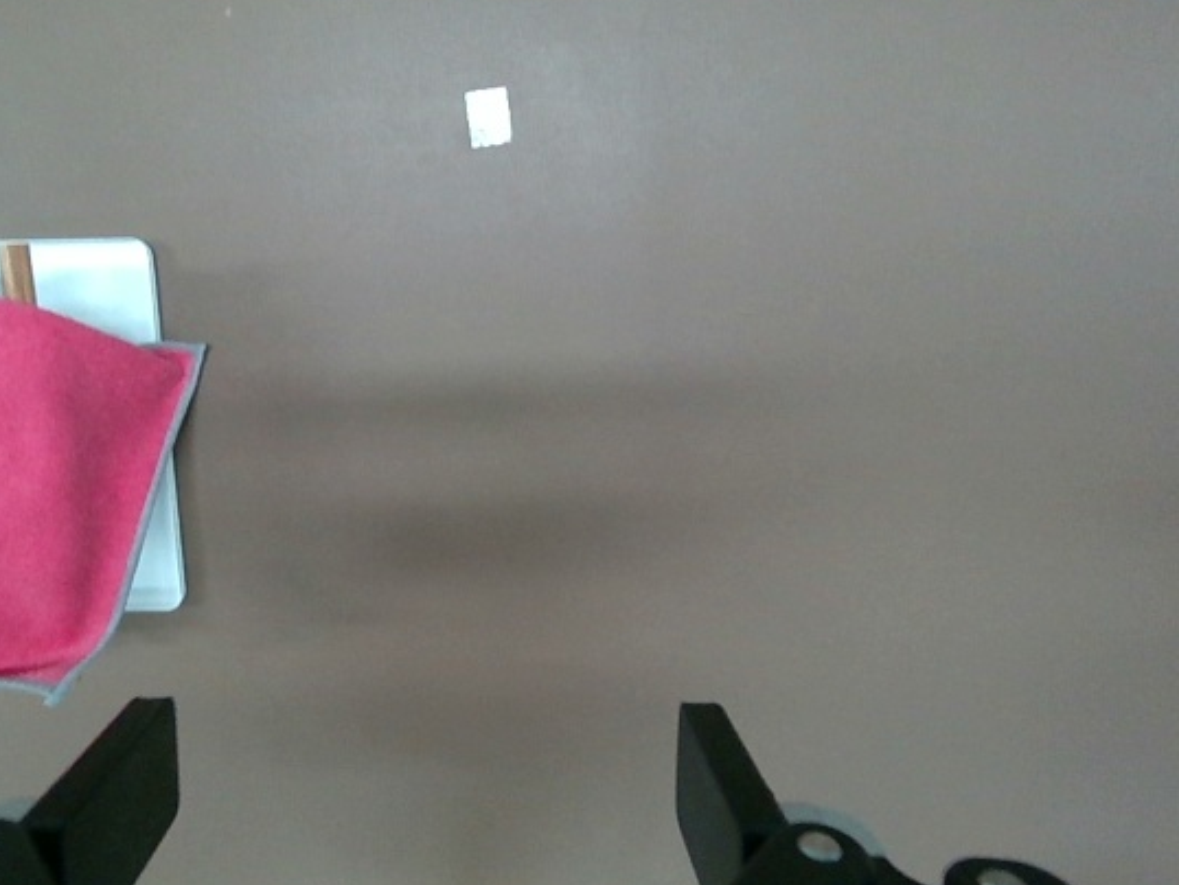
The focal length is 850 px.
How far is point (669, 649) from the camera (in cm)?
56.5
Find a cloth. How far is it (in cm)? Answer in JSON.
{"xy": [36, 421], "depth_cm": 43.0}
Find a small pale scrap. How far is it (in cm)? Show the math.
Position in the image: (489, 115)
Endpoints: (485, 91), (493, 145)
Size in pixels = √((493 - 485)² + (145 - 91)²) = 55 px
Real size ≈ 3.2 cm
Distance from the camera = focal length · real size / size in pixels = 850 · 3.2 / 55 = 49.5 cm
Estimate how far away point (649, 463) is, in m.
0.541
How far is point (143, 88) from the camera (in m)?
0.502
